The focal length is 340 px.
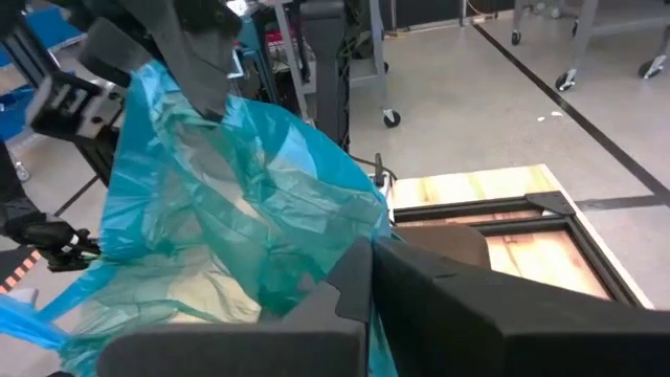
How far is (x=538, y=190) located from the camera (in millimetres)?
635

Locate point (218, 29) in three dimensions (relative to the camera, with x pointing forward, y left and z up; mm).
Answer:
(188, 66, 90)

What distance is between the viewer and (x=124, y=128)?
0.596 ft

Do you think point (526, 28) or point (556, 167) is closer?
point (556, 167)

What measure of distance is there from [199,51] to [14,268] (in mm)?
2525

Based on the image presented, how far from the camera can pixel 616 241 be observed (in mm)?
1421

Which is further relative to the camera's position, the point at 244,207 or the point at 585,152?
the point at 585,152

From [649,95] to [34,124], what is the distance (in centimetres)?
308.9

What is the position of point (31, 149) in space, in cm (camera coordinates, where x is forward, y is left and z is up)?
(346.5, 315.4, 43.2)

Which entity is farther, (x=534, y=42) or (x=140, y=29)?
(x=534, y=42)

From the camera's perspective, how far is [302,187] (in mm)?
174

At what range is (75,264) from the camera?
0.708m

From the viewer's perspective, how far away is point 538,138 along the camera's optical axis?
6.838 ft

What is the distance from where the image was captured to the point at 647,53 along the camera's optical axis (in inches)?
104.84

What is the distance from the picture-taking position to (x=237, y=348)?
36 mm

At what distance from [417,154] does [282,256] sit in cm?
210.7

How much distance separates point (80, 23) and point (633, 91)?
122.09 inches

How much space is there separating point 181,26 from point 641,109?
2845 mm

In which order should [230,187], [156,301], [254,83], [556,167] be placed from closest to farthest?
[230,187], [156,301], [556,167], [254,83]

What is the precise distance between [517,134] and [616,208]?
0.770 metres

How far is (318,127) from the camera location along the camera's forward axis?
0.511m

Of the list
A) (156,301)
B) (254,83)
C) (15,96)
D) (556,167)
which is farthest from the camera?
(15,96)

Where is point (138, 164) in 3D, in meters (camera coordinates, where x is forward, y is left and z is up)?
(0.192, 0.113, 0.015)
